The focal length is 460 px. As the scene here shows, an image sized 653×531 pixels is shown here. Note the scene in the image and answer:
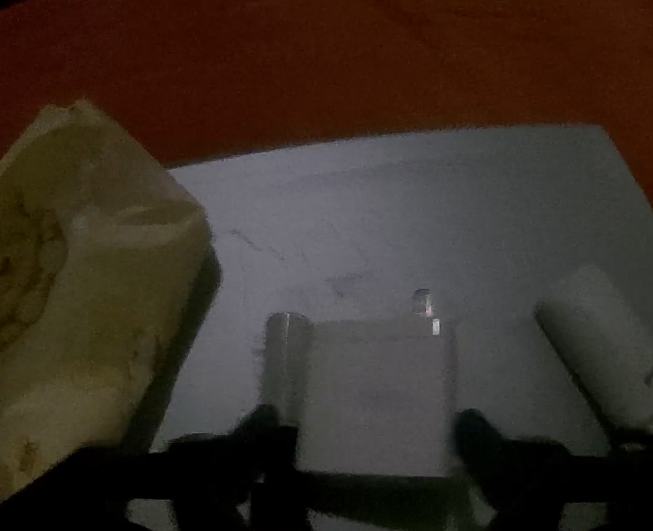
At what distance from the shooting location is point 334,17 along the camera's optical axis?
15.04 inches

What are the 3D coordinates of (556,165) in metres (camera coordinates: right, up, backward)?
(0.141, 0.066, -0.258)

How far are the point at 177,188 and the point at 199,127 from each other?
0.460ft

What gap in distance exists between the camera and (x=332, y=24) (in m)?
0.376

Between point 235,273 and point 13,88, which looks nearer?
point 235,273

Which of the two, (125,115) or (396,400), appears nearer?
(396,400)

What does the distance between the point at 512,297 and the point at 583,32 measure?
368 mm

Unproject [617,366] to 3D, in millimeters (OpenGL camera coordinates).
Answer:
(126, -42, -168)

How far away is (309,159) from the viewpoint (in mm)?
255

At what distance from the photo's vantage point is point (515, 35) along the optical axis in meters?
0.377

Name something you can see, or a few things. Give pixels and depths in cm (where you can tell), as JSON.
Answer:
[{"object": "white mat", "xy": [435, 204], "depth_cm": 24.1}, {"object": "cream cloth pouch", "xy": [48, 277], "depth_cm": 15.8}, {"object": "thin metal cylinder", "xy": [285, 356]}, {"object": "orange cloth", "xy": [374, 37], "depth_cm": 36.7}, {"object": "white charger block", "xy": [377, 393], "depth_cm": 13.3}]

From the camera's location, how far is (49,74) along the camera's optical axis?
365 mm

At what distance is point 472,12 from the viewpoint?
1.291ft

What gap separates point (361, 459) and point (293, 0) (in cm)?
42.2

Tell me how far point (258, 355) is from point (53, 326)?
0.091 metres

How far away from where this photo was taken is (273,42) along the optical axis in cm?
36.4

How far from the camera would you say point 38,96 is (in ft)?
1.146

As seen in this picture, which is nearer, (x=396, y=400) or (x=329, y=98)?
(x=396, y=400)
